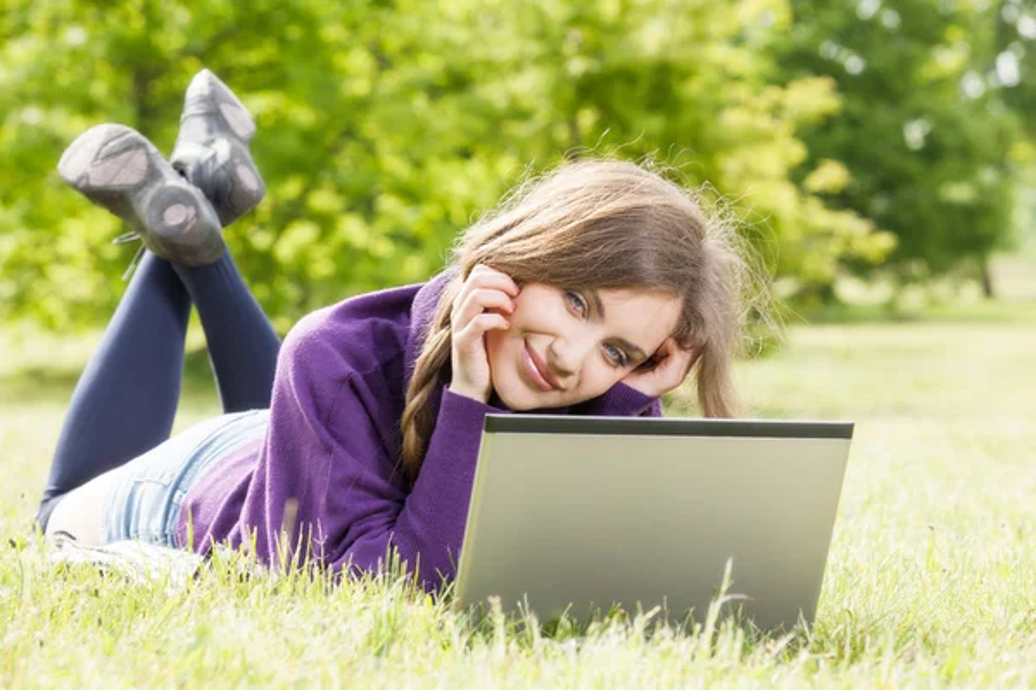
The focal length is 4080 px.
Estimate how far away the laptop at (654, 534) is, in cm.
392.5
